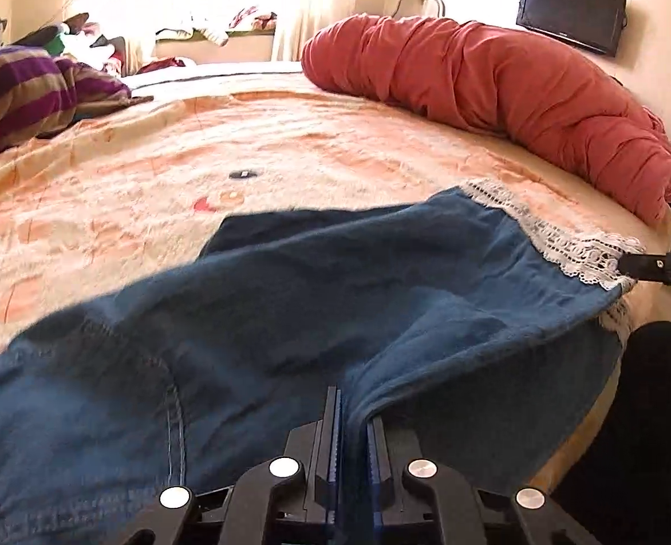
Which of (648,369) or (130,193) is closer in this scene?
(648,369)

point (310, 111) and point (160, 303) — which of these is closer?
point (160, 303)

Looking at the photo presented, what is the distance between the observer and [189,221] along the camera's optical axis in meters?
0.29

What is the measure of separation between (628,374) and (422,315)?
21.1 cm

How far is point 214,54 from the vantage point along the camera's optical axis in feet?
7.55

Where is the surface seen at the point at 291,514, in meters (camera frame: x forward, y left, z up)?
(0.062, 0.010, -0.051)

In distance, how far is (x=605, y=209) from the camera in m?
0.48

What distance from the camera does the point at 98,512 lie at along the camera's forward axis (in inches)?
3.07

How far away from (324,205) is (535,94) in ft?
2.03

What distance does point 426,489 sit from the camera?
0.07 metres

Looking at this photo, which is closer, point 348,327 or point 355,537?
point 355,537

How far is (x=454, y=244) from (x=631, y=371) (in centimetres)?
19.1

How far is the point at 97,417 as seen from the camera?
110mm

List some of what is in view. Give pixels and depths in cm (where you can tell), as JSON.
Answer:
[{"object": "red rolled quilt", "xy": [498, 91], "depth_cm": 66.0}, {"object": "pants", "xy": [264, 303], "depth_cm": 16.4}, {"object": "bed", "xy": [126, 194], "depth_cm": 33.1}, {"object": "white lace hem", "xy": [573, 248]}]

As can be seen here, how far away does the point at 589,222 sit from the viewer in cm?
39.5

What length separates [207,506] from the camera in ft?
0.21

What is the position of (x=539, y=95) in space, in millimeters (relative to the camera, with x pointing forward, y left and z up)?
(601, -432, 400)

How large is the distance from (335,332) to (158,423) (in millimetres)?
89
